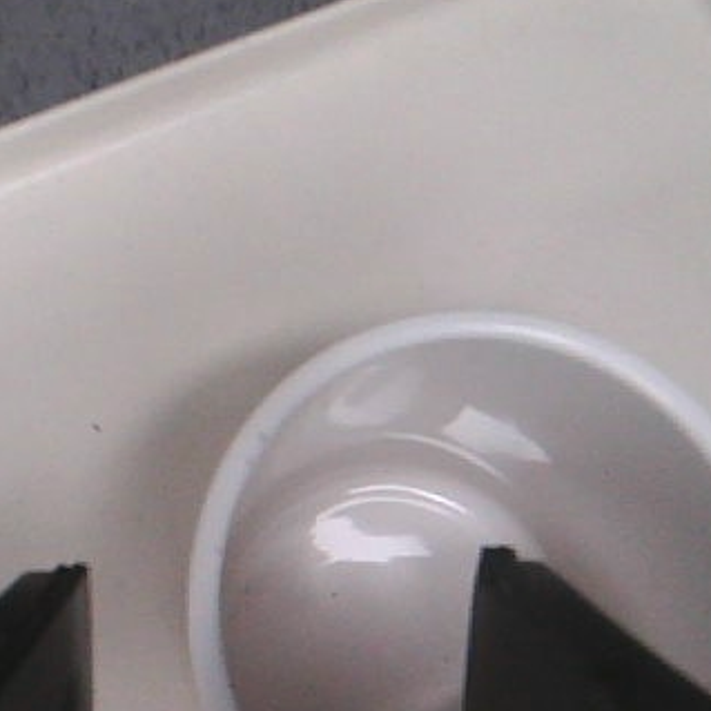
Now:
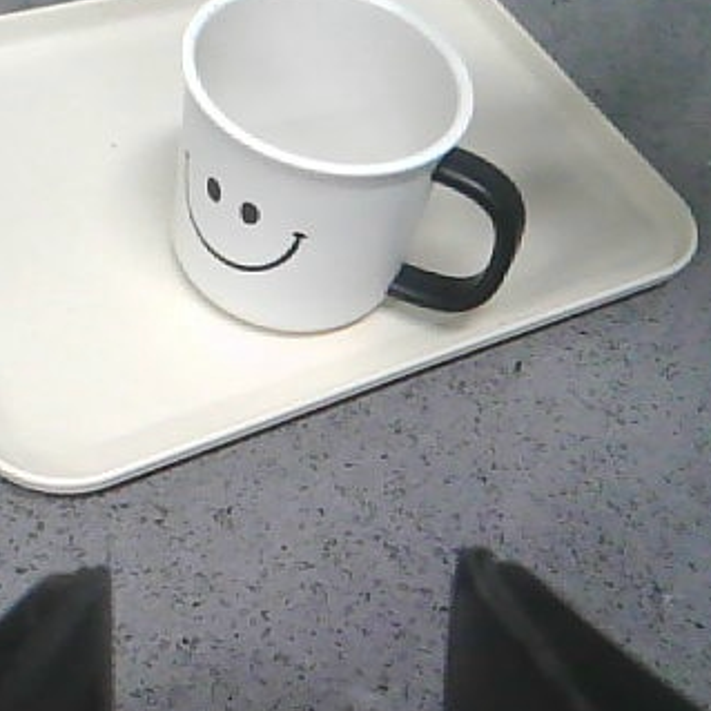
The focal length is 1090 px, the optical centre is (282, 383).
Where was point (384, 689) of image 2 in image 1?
out of view
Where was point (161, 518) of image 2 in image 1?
out of view
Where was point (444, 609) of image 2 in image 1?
out of view
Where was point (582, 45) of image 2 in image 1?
out of view
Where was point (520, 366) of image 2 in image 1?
out of view
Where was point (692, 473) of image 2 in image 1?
out of view
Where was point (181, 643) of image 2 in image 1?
out of view
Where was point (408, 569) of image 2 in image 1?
out of view
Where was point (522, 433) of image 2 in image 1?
out of view
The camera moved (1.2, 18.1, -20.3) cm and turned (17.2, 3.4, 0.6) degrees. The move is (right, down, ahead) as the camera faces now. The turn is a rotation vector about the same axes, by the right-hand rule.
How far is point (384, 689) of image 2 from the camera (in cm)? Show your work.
In image 1: out of view, so can't triangulate
Depth ≈ 32.6 cm
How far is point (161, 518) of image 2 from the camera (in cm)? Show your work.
In image 1: out of view, so can't triangulate
Depth ≈ 34.7 cm
